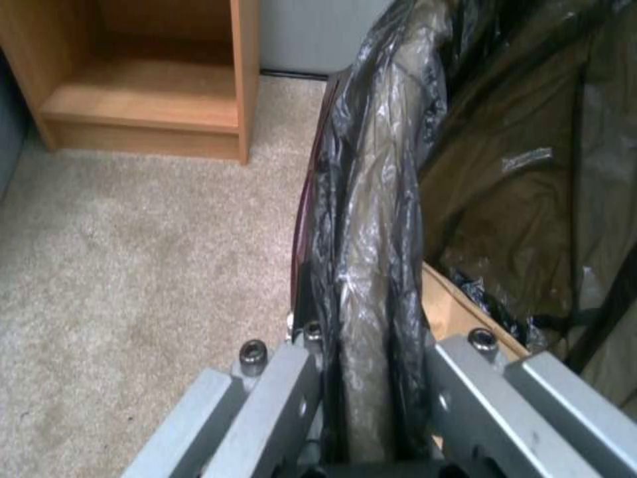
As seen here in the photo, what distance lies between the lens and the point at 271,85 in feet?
2.873

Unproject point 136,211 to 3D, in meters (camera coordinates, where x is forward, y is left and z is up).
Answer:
(0.580, 0.325, 0.042)

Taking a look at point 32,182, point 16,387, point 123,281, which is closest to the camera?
point 16,387

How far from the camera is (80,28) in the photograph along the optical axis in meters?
0.710

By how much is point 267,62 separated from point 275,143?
0.875ft

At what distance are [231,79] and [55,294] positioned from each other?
463mm

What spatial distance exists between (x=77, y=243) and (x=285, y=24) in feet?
2.012

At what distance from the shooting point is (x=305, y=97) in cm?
86.5

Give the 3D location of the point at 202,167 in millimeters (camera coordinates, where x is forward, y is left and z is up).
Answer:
(666, 238, 115)

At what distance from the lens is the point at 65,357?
0.423 metres

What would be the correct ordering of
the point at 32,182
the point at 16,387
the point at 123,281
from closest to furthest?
the point at 16,387, the point at 123,281, the point at 32,182

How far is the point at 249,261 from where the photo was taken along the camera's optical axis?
21.36 inches

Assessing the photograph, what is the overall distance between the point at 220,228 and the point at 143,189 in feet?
0.557

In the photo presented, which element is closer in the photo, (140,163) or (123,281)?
(123,281)

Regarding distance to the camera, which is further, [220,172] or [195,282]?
[220,172]

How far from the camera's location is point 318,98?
872 mm

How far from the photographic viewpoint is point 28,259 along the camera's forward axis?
0.497m

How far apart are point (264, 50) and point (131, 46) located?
0.321 m

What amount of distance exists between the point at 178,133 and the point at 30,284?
1.016ft

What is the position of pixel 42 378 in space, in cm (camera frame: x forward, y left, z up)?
(40.6, 34.5, -12.7)

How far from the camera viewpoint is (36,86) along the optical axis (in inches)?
23.36

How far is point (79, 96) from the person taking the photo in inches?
25.22

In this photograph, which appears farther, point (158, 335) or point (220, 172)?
point (220, 172)
